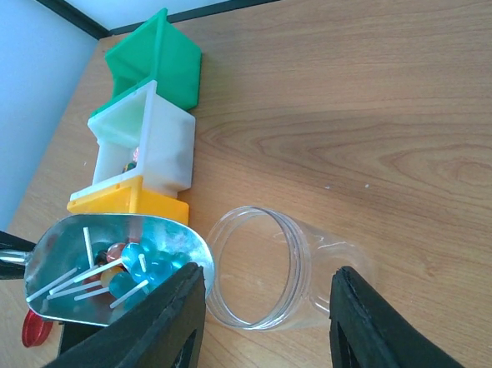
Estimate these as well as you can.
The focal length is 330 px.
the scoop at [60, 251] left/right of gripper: Left
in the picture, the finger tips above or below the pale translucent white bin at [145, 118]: Below
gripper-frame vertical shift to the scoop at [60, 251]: 55mm down
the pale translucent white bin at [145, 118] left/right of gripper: Left
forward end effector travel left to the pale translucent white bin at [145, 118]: 270mm
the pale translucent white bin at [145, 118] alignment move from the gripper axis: 139mm left; 34mm down
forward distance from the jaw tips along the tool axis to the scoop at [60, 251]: 77mm
